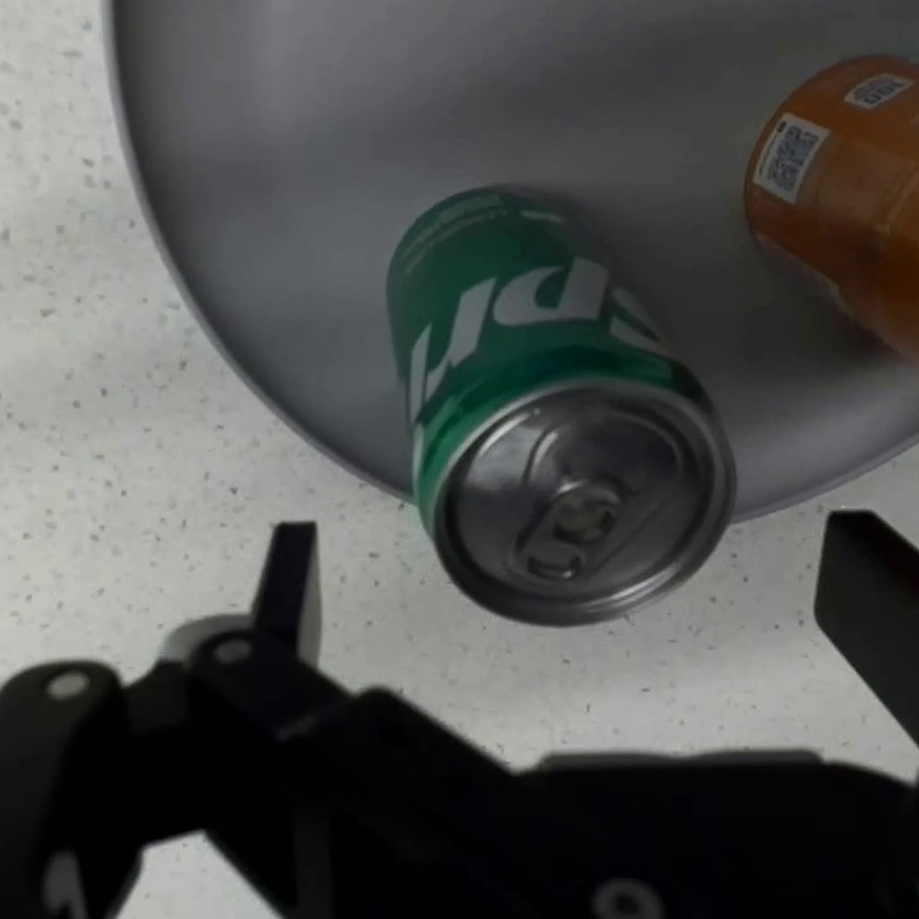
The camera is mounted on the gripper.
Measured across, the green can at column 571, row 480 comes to 4.8 cm.
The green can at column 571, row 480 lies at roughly 15.4 cm from the camera.
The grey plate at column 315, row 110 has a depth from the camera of 22.4 cm.
